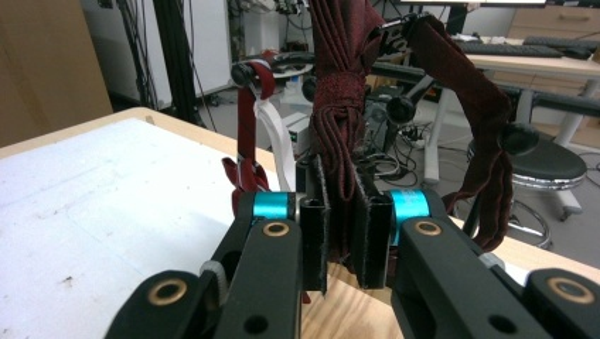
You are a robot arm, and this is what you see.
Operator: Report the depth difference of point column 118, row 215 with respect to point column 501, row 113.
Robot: Around 250 millimetres.
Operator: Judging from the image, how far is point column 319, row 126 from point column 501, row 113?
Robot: Around 58 millimetres.
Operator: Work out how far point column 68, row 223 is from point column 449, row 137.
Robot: Around 2069 millimetres.
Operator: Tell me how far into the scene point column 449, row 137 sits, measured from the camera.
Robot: Around 1985 millimetres.
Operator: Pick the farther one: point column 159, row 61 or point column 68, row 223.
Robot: Point column 159, row 61.
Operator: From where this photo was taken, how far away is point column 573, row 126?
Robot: Around 1394 millimetres.
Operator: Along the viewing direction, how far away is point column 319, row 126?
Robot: Around 96 millimetres.
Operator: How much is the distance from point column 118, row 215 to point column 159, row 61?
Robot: Around 1271 millimetres.
